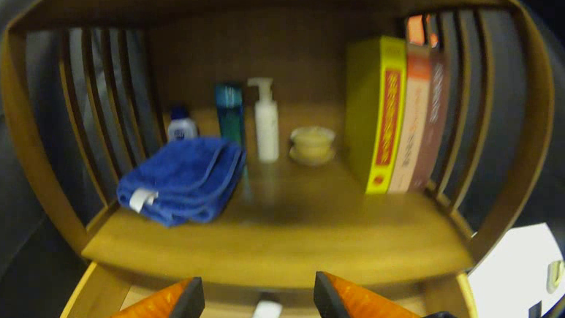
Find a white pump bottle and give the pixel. (265, 119)
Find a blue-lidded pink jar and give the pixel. Blue-lidded pink jar not found
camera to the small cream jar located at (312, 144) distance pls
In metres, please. 0.436m
